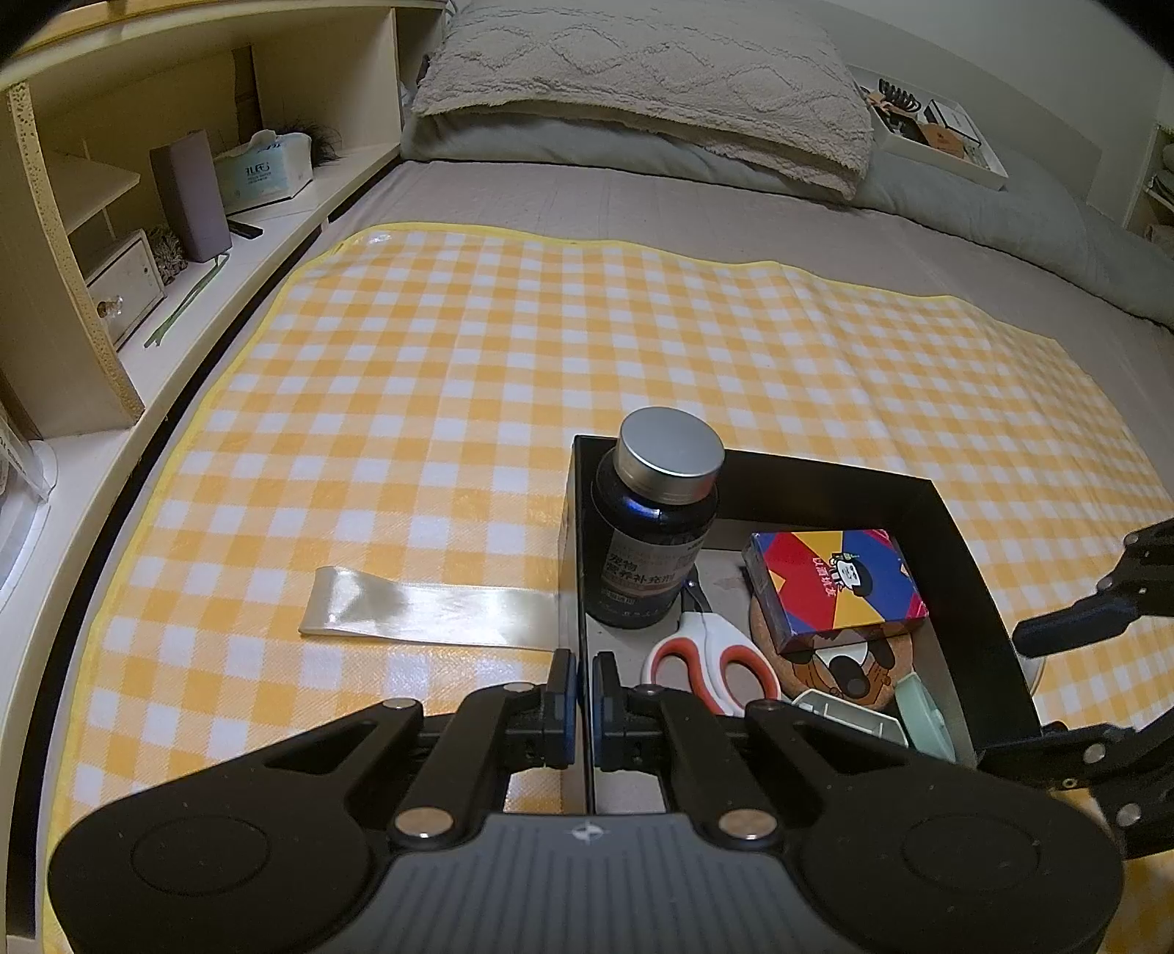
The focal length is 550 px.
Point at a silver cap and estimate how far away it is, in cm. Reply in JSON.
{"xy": [670, 455], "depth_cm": 19.7}
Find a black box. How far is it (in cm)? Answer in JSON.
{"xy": [963, 657], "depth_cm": 22.1}
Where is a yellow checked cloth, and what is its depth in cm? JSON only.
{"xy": [397, 419], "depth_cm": 32.3}
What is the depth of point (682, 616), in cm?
25.7
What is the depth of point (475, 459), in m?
0.311
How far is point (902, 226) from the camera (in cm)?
73.7
